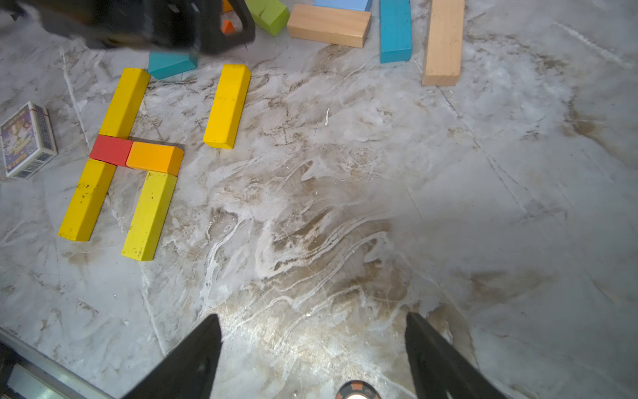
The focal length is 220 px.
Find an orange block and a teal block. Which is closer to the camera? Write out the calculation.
Orange block: at (149, 157), depth ~ 25.4 cm
Teal block: at (167, 64), depth ~ 28.0 cm
Depths: 25.4 < 28.0
Closer: orange block
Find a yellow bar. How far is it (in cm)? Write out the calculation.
Pixel: (151, 209)
Endpoints: (135, 211), (164, 220)
Size in pixels = sqrt((164 - 135)**2 + (220 - 211)**2) = 30 px
Real size ~ 3.2 cm
Depth = focal length * real size / size in pixels = 220 * 3.2 / 30 = 23.5 cm
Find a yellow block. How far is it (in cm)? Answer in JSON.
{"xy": [78, 223], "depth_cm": 25.8}
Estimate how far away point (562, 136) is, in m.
0.185
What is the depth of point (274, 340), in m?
0.200
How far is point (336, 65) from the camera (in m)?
0.244
